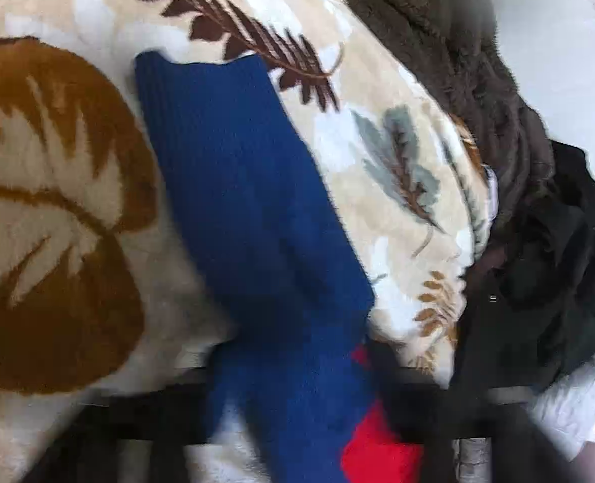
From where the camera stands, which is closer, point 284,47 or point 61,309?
point 61,309

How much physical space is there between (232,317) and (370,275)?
11.6 cm

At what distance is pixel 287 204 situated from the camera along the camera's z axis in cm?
12.9

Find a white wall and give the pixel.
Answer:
(571, 59)

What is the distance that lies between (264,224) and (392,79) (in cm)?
22.0

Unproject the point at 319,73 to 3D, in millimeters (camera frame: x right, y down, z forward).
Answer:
(14, -113, 186)

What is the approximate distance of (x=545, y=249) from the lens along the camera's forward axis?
363 millimetres

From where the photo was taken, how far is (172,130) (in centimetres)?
9.8

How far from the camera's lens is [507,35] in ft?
1.548

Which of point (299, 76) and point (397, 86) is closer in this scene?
point (299, 76)

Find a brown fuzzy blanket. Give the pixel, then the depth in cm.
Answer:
[420, 9], 24.7 cm

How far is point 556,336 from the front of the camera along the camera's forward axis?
0.334 meters

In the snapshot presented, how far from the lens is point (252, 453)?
99mm

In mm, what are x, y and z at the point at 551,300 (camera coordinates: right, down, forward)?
(380, 90, 341)

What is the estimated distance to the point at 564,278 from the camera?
1.137 feet

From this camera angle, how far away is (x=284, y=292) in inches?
4.75

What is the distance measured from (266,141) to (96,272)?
0.283 feet

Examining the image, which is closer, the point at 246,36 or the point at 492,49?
the point at 246,36

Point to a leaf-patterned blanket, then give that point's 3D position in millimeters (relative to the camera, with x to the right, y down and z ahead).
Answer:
(42,210), at (-70, -8, 63)

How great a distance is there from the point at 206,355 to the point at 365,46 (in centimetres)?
26.1
